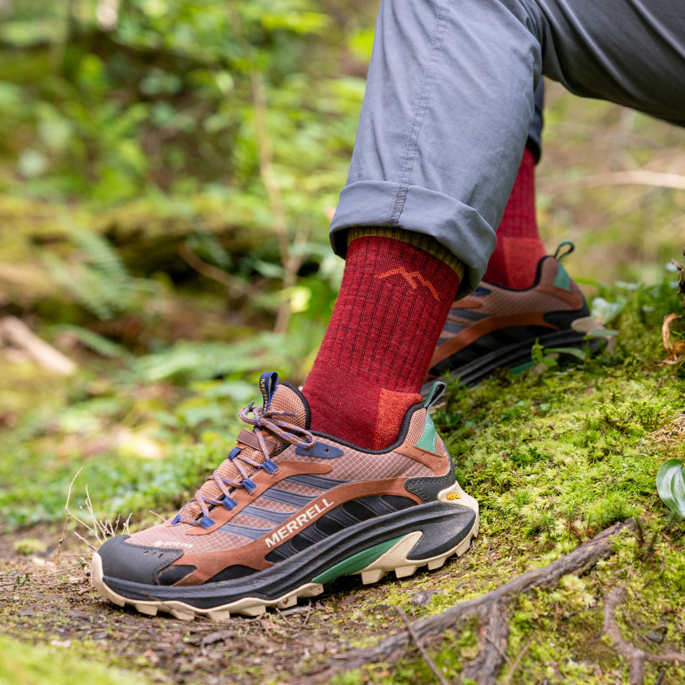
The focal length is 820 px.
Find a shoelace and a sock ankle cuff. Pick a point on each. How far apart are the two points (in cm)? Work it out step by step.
Shoelace: at (241, 460), depth ~ 63.3 cm
Sock ankle cuff: at (414, 242), depth ~ 61.3 cm
Offset in the image plane ~ 21.3 cm
Depth offset = 63.3 - 61.3 = 2.0 cm
Straight-line distance = sqrt(offset in the image plane**2 + depth offset**2) = sqrt(21.3**2 + 2.0**2) = 21.4 cm
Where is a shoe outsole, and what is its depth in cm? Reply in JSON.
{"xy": [304, 590], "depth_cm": 60.8}
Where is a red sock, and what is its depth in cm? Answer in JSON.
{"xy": [381, 335], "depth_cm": 63.9}
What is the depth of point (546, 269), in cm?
85.1
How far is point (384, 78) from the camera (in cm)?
62.5
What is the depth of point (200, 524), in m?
0.612
